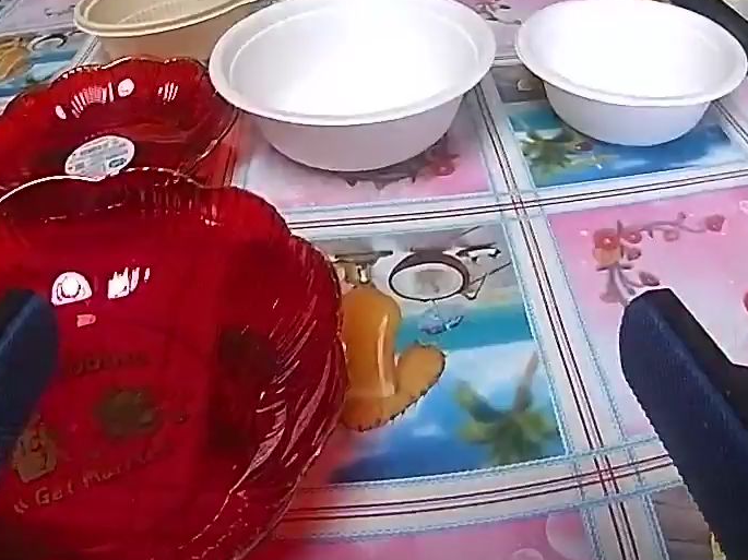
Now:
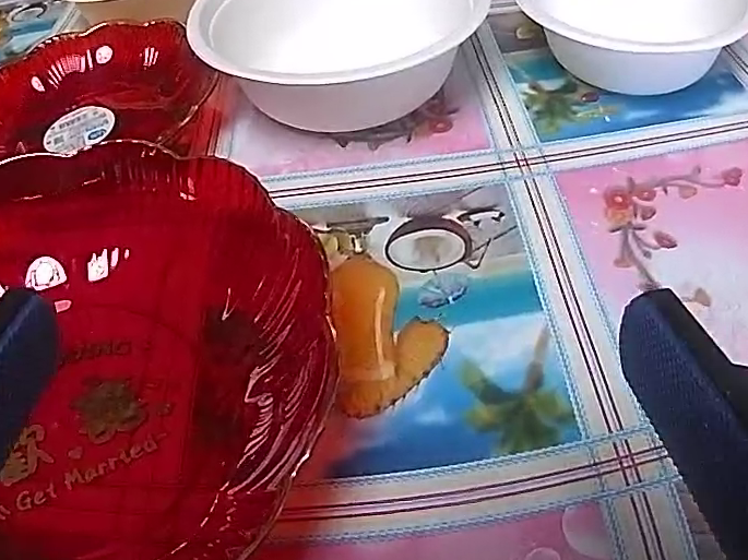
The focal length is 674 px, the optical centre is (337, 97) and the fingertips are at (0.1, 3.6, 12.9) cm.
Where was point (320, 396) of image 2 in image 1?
[328, 408]
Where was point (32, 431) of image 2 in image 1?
[49, 434]
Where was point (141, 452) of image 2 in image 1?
[155, 455]
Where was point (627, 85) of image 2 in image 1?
[620, 136]
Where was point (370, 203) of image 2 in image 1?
[376, 237]
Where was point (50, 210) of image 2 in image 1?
[74, 230]
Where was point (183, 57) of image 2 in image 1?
[203, 94]
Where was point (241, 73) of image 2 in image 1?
[259, 112]
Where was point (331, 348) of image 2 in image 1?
[341, 365]
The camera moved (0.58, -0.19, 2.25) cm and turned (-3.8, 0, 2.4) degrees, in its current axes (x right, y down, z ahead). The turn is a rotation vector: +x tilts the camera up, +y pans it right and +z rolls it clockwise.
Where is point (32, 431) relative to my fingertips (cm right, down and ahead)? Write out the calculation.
Same point in image 1: (49, 434)
Lens distortion: too large to triangulate
Depth by eye ≈ 19.9 cm
Right of the camera ≈ -10.8 cm
Down from the camera ≈ 11.8 cm
From the fingertips = (right, down, depth) - fingertips = (-10.8, 11.8, 19.9) - (0.1, 3.6, 12.9) = (-10.9, 8.2, 7.0) cm
Would the fingertips close on that exact spot? no
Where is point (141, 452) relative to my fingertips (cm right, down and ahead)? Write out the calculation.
Same point in image 1: (155, 455)
Lens distortion: large, but it mostly cancels out here
With the camera's turn undone = (155, 455) rotated by (3.8, 0, -2.4) degrees = (175, 407)
Disparity in y = 407 - 452 = -45 px
Pixels from centre = 407 - 97 = 310 px
Depth = (focal length · move down - pixels from centre · move ahead) / disparity = (674 · (-0.19) - 310 · 2.25) / (-45) = (-128.06 - 697.5) / (-45) = -825.56 / (-45) = 18.3 cm
Right of the camera ≈ -6.2 cm
Down from the camera ≈ 11.1 cm
From the fingertips = (right, down, depth) - fingertips = (-6.2, 11.1, 18.3) - (0.1, 3.6, 12.9) = (-6.3, 7.5, 5.4) cm
Would the fingertips close on that exact spot? no
